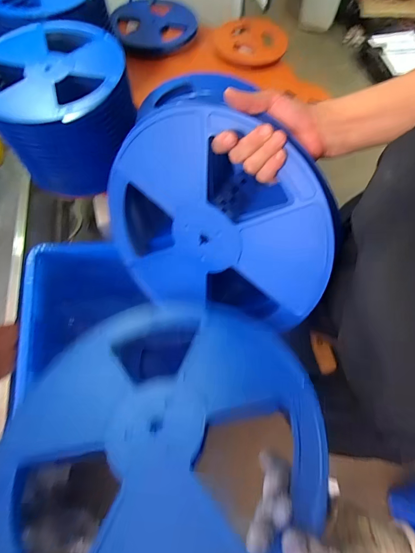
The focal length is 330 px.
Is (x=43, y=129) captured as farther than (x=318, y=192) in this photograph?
Yes

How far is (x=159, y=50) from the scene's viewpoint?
1.143 m

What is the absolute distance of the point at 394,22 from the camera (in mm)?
1974

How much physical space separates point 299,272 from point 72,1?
1.034 metres

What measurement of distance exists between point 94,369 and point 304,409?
0.830ft

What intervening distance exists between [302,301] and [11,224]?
89.5 centimetres

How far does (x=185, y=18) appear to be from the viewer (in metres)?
1.129

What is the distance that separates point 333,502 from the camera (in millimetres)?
310

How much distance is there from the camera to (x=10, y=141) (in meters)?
0.702

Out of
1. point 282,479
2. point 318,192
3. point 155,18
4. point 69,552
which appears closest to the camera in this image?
point 282,479

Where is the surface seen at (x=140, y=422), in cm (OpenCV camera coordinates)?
(-6.8, 14.9, 35.7)

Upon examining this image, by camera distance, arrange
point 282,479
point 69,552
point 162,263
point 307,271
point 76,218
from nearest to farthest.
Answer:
point 282,479 → point 307,271 → point 162,263 → point 69,552 → point 76,218

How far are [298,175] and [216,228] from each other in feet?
0.411

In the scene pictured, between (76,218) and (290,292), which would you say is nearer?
(290,292)

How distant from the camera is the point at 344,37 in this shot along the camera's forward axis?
6.587 feet

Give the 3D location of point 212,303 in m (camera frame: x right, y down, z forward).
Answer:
(0.008, 0.035, 0.468)

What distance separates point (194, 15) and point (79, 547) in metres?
1.756

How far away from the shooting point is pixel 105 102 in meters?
0.664

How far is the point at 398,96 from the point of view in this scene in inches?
12.46

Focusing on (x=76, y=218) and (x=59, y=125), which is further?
(x=76, y=218)

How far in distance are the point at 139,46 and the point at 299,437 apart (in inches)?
51.39

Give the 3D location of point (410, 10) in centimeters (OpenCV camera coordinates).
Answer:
(134.0, -175.0, 193.8)

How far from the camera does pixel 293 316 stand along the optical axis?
0.430 meters
